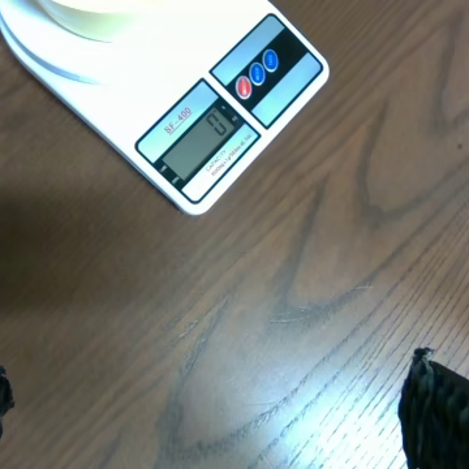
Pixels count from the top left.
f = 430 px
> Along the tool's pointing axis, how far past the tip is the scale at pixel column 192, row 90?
22.2 centimeters.
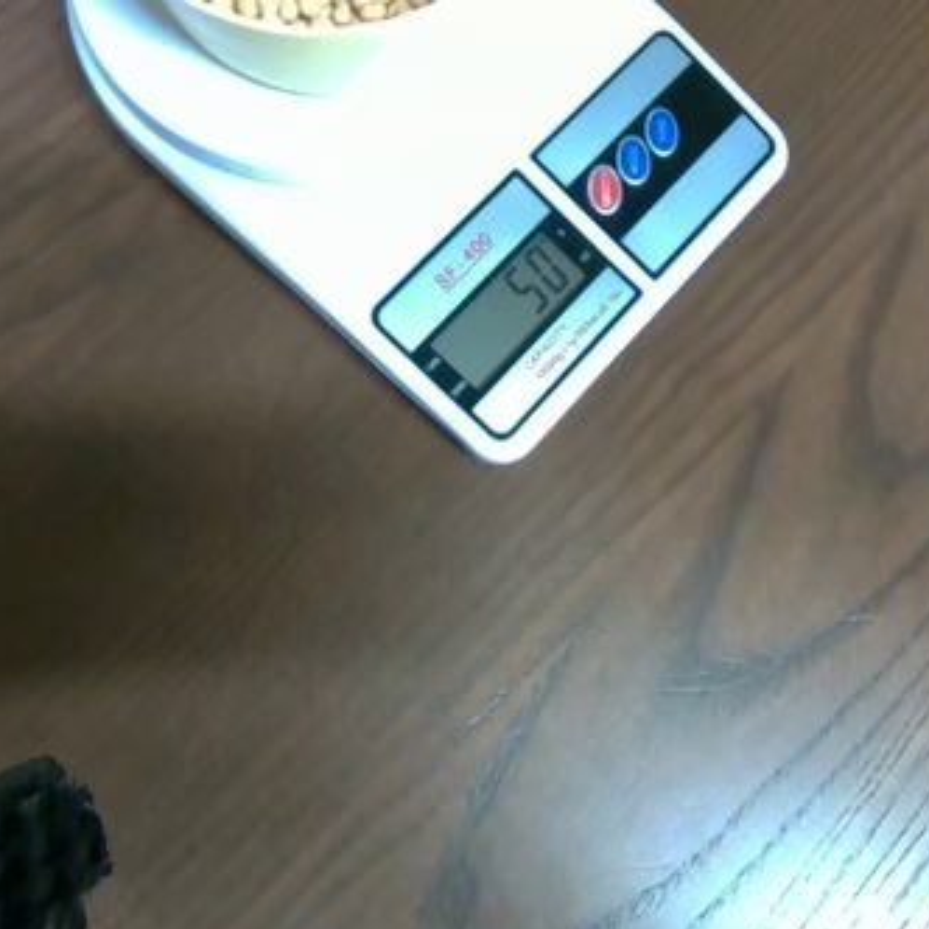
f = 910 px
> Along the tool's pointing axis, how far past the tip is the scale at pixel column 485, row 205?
22.0 centimeters.
